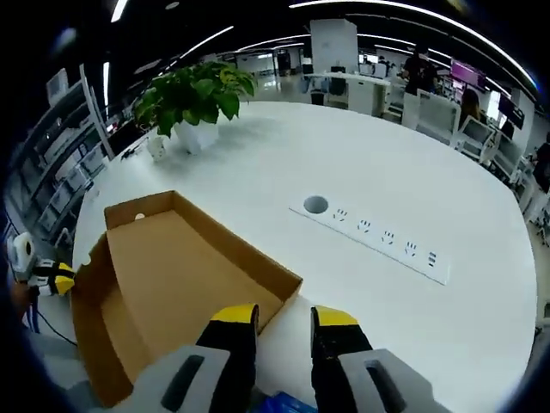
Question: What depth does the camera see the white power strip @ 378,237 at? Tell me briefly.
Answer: Roughly 24.8 cm.

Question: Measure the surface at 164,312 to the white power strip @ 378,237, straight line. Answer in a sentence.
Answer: The distance is about 29.5 cm.

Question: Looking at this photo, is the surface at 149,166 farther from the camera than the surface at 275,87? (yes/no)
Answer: no

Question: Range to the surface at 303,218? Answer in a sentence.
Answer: The surface at 303,218 sits about 28.8 cm away.

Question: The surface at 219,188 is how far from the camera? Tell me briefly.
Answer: About 36.9 cm.

